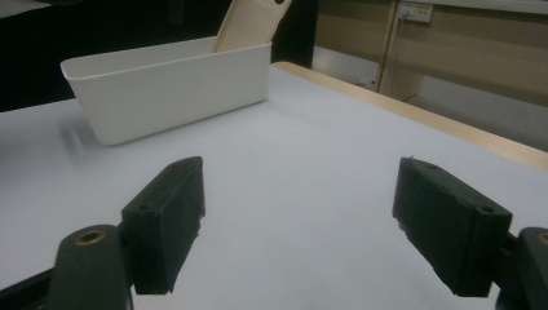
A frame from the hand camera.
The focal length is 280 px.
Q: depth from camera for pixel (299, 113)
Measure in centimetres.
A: 43.7 centimetres
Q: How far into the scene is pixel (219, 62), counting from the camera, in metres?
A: 0.382 metres
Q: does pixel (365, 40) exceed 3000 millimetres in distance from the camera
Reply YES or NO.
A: NO
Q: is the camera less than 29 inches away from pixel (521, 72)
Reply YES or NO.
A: NO
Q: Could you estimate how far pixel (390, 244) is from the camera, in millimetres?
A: 236 millimetres
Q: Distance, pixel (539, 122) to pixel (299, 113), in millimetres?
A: 2144 millimetres
